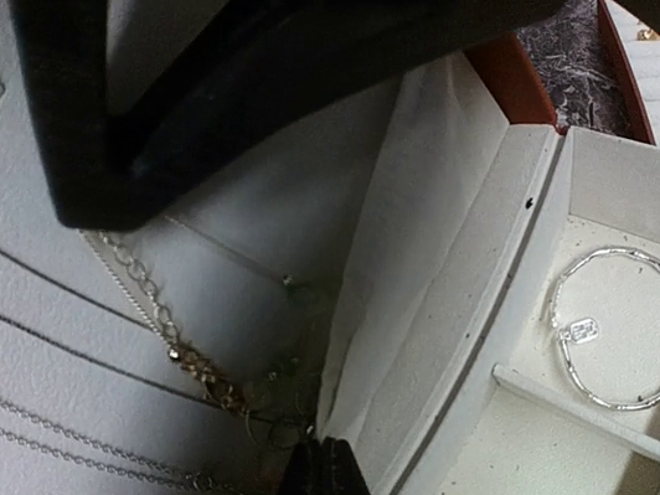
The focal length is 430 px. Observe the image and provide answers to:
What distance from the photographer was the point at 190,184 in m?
0.061

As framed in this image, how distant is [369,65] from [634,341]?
15.7 cm

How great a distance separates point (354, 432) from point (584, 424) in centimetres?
9.3

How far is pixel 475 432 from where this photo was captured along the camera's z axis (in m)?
0.147

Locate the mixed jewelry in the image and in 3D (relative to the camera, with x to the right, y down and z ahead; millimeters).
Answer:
(225, 386), at (-22, 30, 86)

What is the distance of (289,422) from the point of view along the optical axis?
0.325 feet

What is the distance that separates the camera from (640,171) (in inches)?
4.77

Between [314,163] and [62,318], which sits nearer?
[62,318]

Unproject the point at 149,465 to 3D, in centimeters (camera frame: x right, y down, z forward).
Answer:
(-3.8, 4.7, 7.7)

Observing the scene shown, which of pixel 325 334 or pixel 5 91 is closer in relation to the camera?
pixel 5 91

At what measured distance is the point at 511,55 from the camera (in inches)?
4.49

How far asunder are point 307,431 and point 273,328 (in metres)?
0.032

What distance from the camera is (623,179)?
0.426ft

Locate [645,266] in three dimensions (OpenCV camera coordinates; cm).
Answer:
(13.1, 0.9, 14.3)

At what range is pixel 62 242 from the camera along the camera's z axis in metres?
0.062

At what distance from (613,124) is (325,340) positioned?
0.187 m

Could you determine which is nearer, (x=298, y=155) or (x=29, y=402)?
(x=29, y=402)

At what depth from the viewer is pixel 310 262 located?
0.312 ft

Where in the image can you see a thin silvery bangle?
(622, 330)
